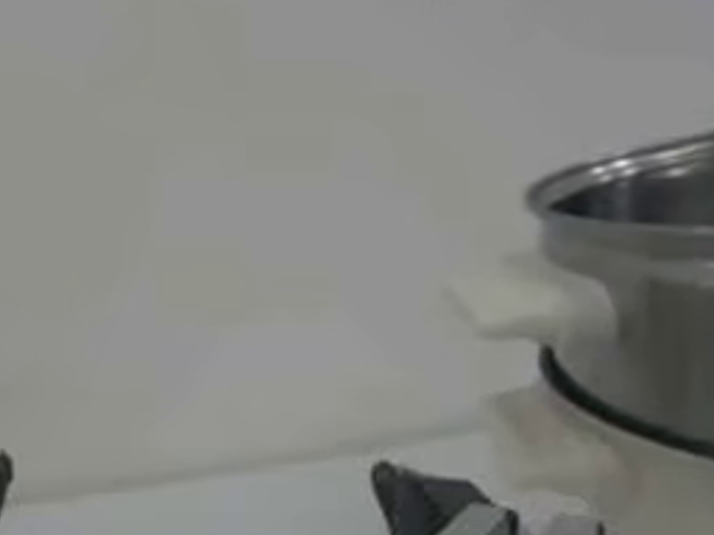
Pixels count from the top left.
**depth of the surface at (319,26)
In centimeters, please. A rough figure will do. Tell me briefly.**
66 cm.

**Please give distance of the surface at (224,68) from the surface at (154,171). In centimeters, please. A rough figure will do. Tell me briefly.**
Straight line: 9 cm.

**How far is the surface at (29,110) from where the picture was taken (centimeters)? A rough figure will do. Tell me briefly.**
About 64 cm.

**Next, the distance between the surface at (163,316) and the surface at (411,235). In centimeters, please. A rough figure will do. Tell me briefly.**
19 cm or so.

**Depth estimate for the surface at (154,171), please. In centimeters, please. A rough figure will do. Tell me briefly.**
Roughly 66 cm.

**is the surface at (411,235) closer than 100 cm to the camera
Reply YES or NO.**
YES

**Measure the straight-line distance from the surface at (29,110) to the surface at (71,260). In centimeters, please. A rough figure will do. Tell me briefly.**
About 12 cm, straight-line.

